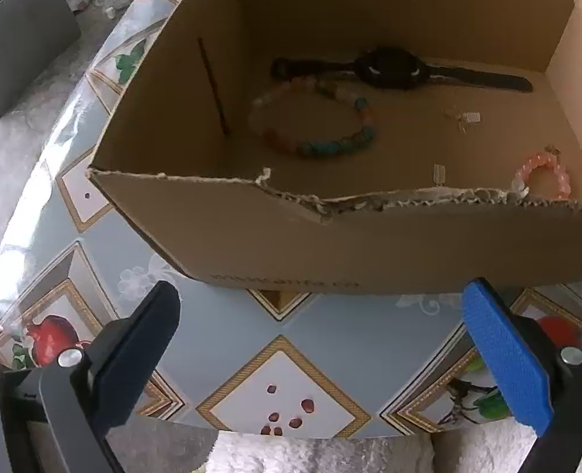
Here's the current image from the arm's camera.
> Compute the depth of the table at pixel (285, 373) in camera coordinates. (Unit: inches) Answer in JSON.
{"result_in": 7.0}
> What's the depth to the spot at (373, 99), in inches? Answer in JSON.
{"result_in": 9.9}
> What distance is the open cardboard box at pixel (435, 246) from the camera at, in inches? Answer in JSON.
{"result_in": 4.8}
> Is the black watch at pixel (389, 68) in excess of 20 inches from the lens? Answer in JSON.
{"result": false}
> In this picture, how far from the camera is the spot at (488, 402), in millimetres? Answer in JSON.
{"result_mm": 159}
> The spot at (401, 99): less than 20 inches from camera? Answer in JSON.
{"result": true}
